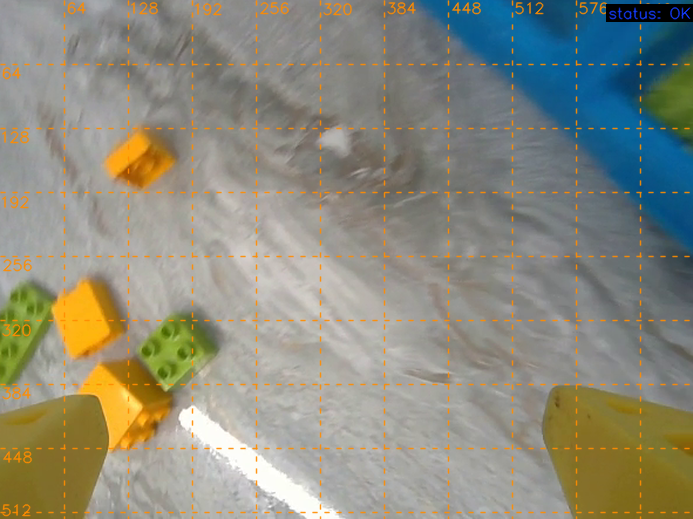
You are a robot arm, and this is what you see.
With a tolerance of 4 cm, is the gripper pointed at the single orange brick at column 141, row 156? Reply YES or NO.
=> NO
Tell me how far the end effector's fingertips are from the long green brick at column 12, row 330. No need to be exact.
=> The long green brick at column 12, row 330 lies roughly 29 cm from the fingertips.
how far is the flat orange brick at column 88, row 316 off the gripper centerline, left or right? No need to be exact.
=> Taken left-right from the claw, the flat orange brick at column 88, row 316 is located 14 cm to the left.
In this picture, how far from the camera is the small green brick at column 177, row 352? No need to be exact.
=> Looking through the camera, the small green brick at column 177, row 352 is about 26 cm away.
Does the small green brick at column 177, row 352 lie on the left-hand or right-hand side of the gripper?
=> Compared with the jaws, the small green brick at column 177, row 352 is off to the left.
